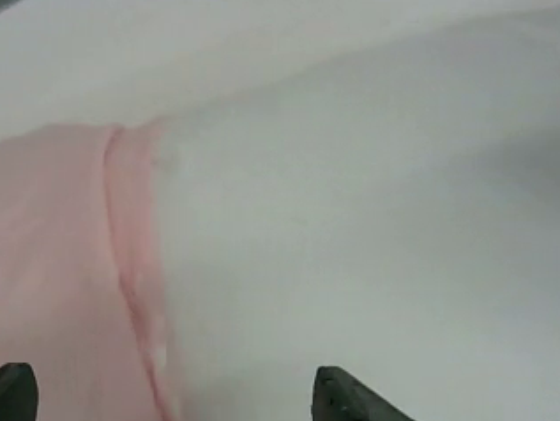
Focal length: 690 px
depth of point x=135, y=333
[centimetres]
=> Approximately 38.6 centimetres.
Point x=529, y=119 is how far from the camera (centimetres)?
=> 39.9 centimetres, roughly.
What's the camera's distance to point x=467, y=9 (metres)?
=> Estimated at 0.411 metres.
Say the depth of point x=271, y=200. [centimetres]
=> Around 40.5 centimetres.
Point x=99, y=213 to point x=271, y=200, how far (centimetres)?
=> Around 10.2 centimetres, point to point.
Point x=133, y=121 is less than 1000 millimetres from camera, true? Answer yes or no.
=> yes
